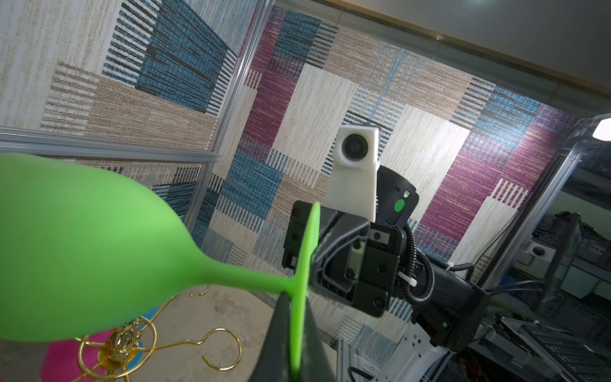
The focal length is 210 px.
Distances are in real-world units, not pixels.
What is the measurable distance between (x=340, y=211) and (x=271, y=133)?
654 mm

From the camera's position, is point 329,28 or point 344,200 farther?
point 329,28

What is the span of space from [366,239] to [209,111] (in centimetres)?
73.4

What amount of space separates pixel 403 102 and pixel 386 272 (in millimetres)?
640

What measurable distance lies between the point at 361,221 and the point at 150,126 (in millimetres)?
620

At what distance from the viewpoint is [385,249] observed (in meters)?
0.188

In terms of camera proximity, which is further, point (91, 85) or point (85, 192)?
point (91, 85)

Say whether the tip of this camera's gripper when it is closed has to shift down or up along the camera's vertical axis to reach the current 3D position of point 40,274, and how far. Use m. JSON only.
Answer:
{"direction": "up", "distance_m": 0.020}

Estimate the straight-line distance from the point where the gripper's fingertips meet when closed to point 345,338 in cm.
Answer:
87.8

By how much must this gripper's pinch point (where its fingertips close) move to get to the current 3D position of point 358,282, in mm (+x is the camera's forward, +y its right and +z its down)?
(85, 55, 26)

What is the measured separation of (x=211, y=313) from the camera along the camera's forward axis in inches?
25.86

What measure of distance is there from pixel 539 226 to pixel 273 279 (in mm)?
898

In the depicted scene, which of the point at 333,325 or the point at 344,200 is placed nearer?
the point at 344,200

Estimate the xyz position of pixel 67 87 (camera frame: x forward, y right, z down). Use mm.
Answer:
(387, -410, -165)

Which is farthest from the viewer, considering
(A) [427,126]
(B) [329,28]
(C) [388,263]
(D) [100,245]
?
(B) [329,28]

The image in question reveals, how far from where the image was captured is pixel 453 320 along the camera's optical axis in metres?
0.385

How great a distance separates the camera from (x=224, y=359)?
0.555 metres

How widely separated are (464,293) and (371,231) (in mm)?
325

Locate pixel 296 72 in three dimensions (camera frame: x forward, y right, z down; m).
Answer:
(0.753, 0.010, -0.369)

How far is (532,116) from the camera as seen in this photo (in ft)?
1.985

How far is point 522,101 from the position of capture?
606 millimetres

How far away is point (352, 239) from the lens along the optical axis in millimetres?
165

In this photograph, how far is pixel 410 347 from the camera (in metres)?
0.423

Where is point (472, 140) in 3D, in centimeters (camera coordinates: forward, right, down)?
(64.3, 53.9, -12.5)

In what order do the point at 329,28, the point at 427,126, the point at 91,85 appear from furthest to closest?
the point at 329,28, the point at 427,126, the point at 91,85

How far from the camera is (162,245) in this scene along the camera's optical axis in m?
0.101

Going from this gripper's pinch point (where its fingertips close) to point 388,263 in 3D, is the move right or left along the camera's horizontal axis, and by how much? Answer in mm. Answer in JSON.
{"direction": "right", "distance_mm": 82}
